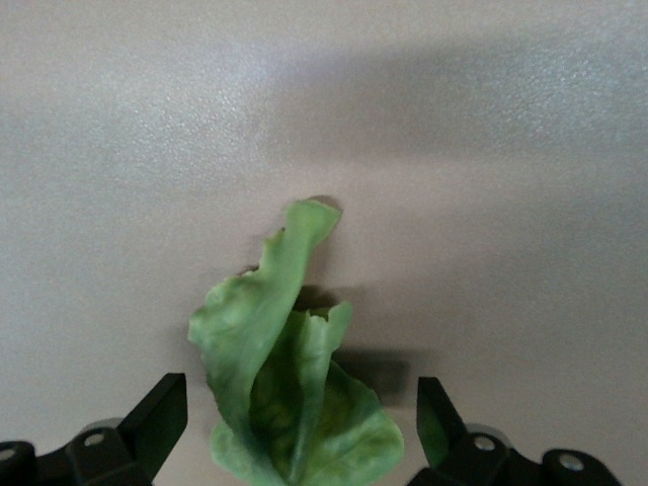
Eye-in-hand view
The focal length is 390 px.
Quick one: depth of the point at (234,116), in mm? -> About 127 mm
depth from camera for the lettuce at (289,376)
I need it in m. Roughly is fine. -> About 0.13 m
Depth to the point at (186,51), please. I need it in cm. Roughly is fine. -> About 12 cm
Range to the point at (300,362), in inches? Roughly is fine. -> About 5 in
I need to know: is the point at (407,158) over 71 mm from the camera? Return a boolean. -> True
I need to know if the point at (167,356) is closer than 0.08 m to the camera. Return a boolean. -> False
